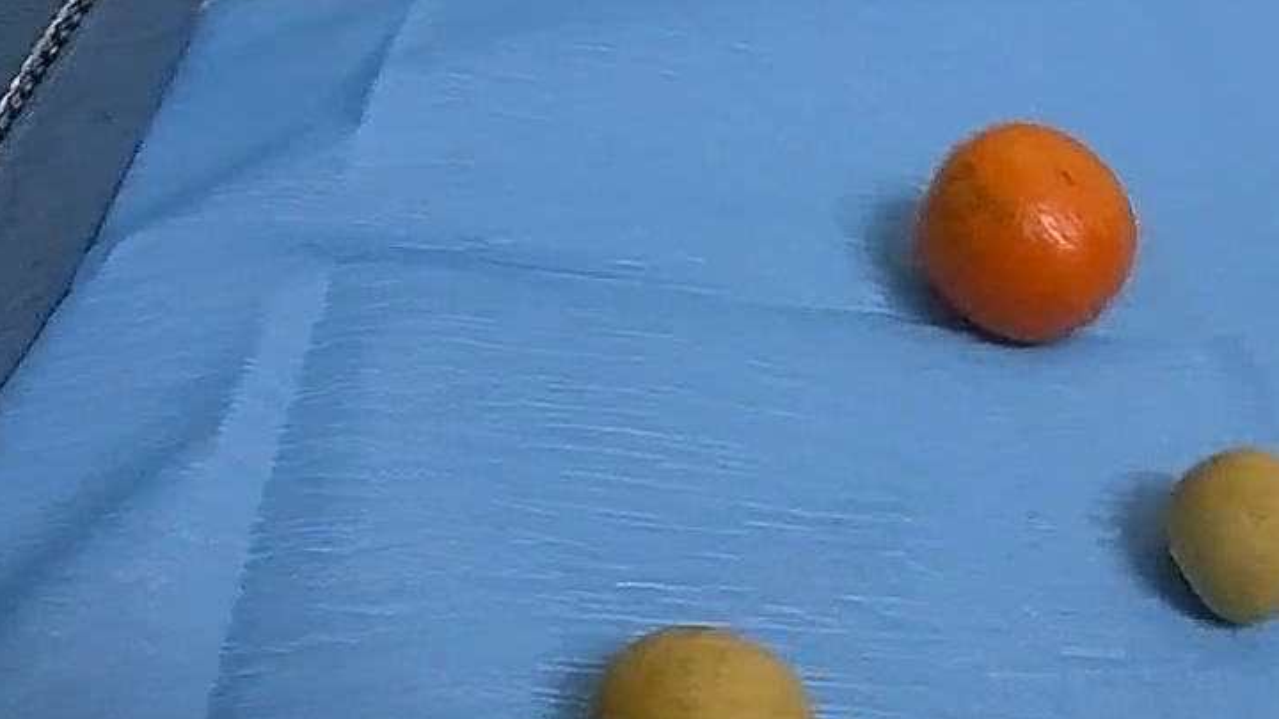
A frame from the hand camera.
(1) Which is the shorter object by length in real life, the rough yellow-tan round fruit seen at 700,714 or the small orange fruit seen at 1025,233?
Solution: the rough yellow-tan round fruit
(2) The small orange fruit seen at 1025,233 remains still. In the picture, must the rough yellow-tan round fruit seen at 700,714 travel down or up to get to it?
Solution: up
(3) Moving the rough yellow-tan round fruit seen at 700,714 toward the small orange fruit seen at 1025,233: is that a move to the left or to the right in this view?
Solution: right
